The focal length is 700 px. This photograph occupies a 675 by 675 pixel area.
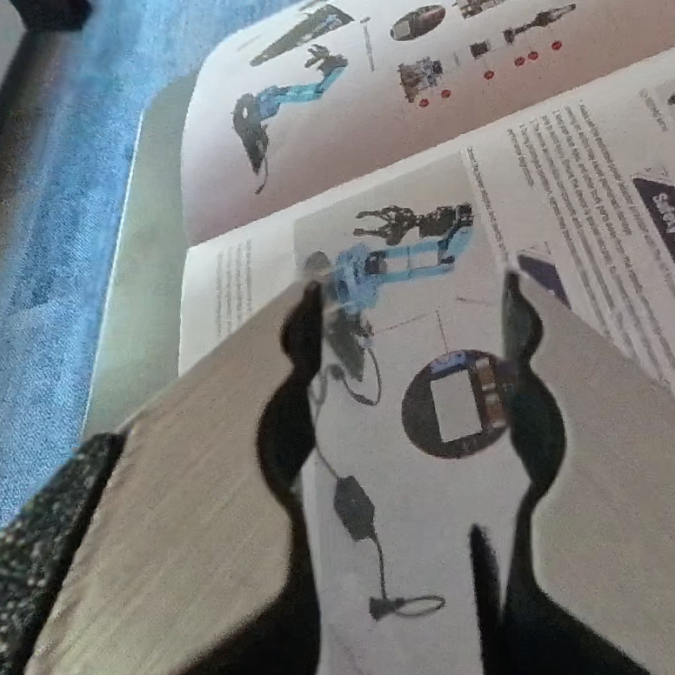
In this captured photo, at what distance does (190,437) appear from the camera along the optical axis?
0.10 meters

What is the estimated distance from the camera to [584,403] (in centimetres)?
9.4

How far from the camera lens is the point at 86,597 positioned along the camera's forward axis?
74 millimetres

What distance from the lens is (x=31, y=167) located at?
2.15m

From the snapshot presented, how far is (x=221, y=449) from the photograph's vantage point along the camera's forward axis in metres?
0.09

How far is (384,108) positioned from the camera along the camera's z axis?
28.4cm
